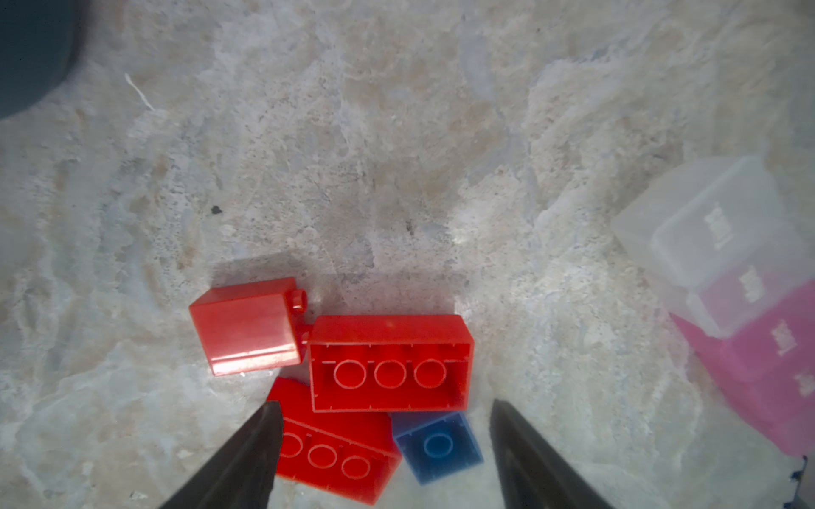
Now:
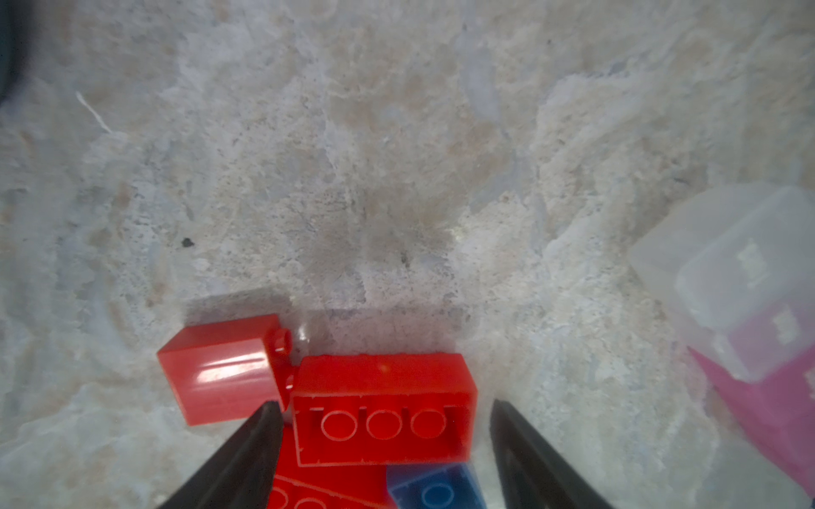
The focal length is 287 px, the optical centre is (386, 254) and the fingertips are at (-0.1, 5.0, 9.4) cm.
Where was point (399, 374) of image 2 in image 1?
[404, 328]
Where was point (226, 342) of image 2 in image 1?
[251, 297]
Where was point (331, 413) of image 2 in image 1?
[343, 362]
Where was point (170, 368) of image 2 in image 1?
[198, 322]
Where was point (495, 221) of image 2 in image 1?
[491, 192]
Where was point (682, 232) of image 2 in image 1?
[658, 201]
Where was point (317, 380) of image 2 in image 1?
[331, 332]
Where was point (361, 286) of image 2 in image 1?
[370, 252]
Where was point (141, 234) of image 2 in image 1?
[176, 202]
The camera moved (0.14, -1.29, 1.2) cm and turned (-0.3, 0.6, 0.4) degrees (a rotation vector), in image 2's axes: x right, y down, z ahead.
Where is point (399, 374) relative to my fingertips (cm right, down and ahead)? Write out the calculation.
Match in image 1: (404, 328)
Lens distortion: small
Corrected for the turn = (404, 328) rotated by (0.3, -0.6, -0.4) degrees = (401, 326)
Parallax in y = 326 - 374 = -48 px
Pixels from centre = 326 - 254 = 72 px
Depth = (focal length * move down - pixels from centre * move ahead) / parallax = (287 * (-1.29) - 72 * 1.2) / (-48) = (-370.23 - 86.4) / (-48) = -456.63 / (-48) = 9.5 cm
Right of the camera ≈ 0.4 cm
Down from the camera ≈ 3.8 cm
Offset = (right, down, depth) - fingertips = (0.4, 3.8, 9.5) - (-0.1, 5.0, 9.4) = (0.5, -1.2, 0.1) cm
Is that point where the fingertips would close? maybe
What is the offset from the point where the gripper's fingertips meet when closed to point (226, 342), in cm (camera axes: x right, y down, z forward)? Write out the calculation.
Match in image 1: (251, 297)
Lens distortion: small
Corrected for the turn = (251, 297) rotated by (0.3, -0.6, -0.4) degrees = (248, 297)
Parallax in y = 297 - 342 = -45 px
Pixels from centre = 297 - 254 = 43 px
Depth = (focal length * move down - pixels from centre * move ahead) / parallax = (287 * (-1.29) - 43 * 1.2) / (-45) = (-370.23 - 51.6) / (-45) = -421.83 / (-45) = 9.4 cm
Right of the camera ≈ -5.2 cm
Down from the camera ≈ 2.7 cm
Offset = (right, down, depth) - fingertips = (-5.2, 2.7, 9.4) - (-0.1, 5.0, 9.4) = (-5.1, -2.3, 0.0) cm
Is that point where the fingertips would close? no
